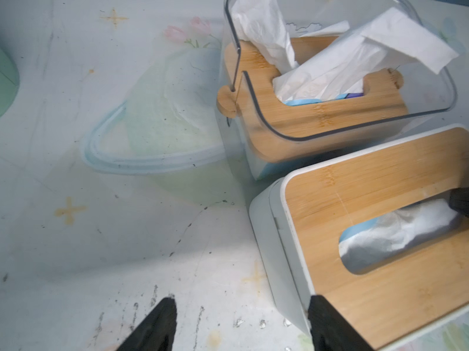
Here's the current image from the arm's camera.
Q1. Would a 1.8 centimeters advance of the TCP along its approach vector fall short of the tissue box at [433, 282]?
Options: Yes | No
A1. Yes

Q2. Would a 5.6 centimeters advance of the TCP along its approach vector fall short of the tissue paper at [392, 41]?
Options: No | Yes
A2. Yes

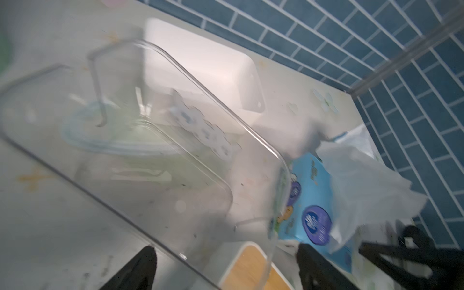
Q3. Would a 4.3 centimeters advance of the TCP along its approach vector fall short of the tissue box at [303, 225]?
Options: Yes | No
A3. Yes

